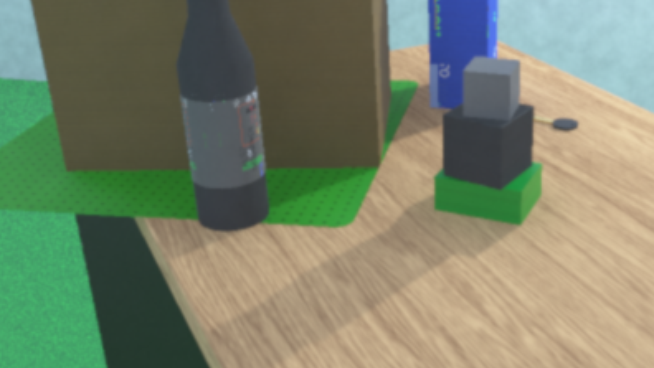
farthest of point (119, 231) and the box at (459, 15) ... point (119, 231)
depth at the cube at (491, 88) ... 27.4 inches
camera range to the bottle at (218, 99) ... 27.7 inches
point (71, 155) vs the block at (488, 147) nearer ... the block at (488, 147)
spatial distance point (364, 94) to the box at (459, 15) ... 7.1 inches
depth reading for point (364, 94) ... 32.1 inches
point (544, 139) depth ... 34.7 inches
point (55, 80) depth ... 33.3 inches
